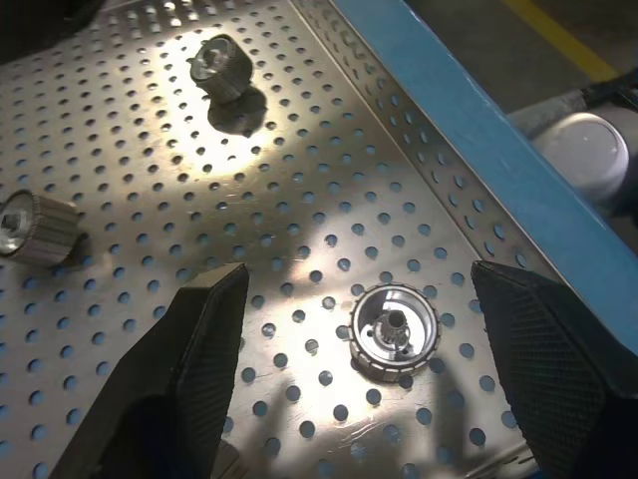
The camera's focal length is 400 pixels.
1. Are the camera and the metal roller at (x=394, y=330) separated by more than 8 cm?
yes
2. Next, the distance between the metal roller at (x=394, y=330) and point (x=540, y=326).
8.9 cm
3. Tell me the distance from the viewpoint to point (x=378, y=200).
20.3 cm
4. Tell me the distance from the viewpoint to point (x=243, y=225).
20.2 cm
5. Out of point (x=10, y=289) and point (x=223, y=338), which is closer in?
point (x=223, y=338)
